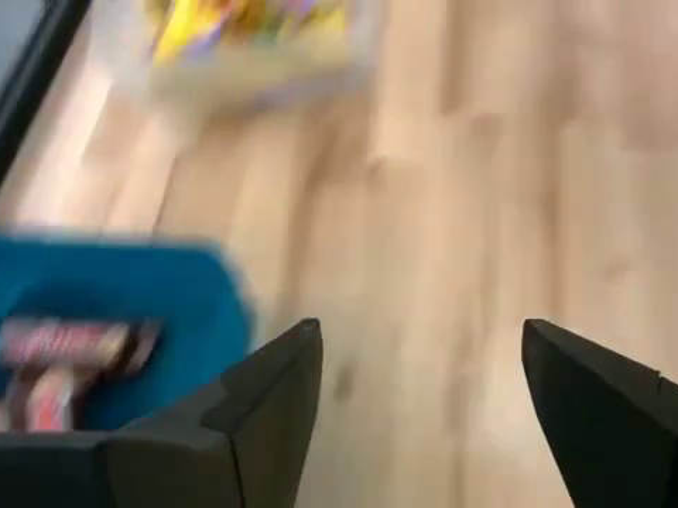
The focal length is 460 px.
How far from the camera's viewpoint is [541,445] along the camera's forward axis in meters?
0.237

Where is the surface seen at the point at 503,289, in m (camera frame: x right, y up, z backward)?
(0.101, -0.022, -0.273)

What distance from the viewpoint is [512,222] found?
0.290 metres

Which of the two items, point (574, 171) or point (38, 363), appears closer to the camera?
point (38, 363)

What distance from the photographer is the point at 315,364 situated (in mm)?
97

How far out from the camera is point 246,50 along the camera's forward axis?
0.306m

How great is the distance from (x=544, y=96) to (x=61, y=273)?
1.134ft

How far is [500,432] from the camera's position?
0.243 meters

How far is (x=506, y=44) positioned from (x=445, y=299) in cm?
21.6

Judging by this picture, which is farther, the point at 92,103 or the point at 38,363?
the point at 92,103

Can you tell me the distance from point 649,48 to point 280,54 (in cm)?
27.6

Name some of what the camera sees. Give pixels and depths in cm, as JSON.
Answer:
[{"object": "blue tray", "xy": [84, 298], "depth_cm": 31.2}]

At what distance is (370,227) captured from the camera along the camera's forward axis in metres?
0.304

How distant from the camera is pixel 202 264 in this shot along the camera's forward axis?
9.94 inches

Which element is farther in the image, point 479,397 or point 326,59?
point 326,59

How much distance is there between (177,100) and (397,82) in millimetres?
161

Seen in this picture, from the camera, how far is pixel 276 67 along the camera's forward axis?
32.1 centimetres

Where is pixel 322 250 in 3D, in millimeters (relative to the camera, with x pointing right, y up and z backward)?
(-10, 2, -303)
